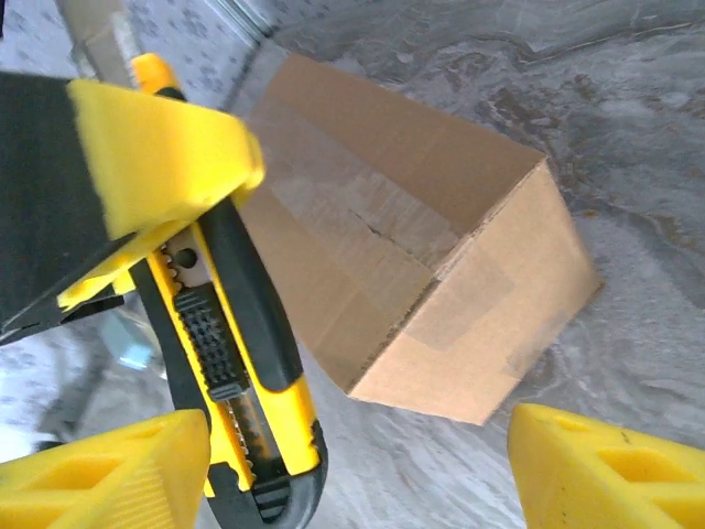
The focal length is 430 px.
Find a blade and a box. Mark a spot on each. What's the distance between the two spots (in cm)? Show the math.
Blade: at (106, 44), depth ≈ 11.7 cm
Box: at (430, 263), depth ≈ 18.2 cm
Difference across the image ≈ 11.7 cm
Depth difference = 18.2 - 11.7 = 6.5 cm
Total distance = sqrt(difference across the image^2 + depth difference^2) = sqrt(11.7^2 + 6.5^2) = 13.4 cm
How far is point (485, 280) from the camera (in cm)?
19.7
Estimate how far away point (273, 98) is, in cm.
31.5
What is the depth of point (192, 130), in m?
0.103
